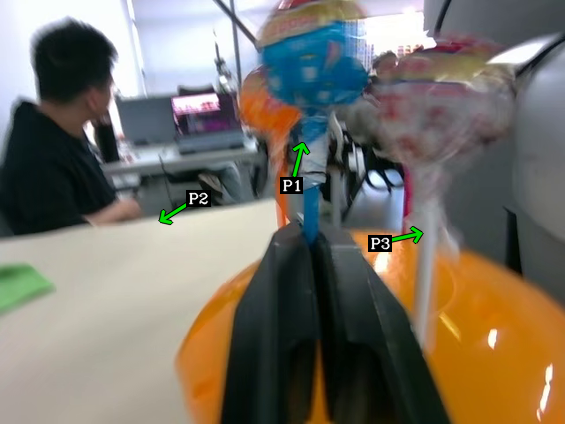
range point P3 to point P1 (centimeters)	6
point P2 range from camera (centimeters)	78
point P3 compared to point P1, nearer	point P1
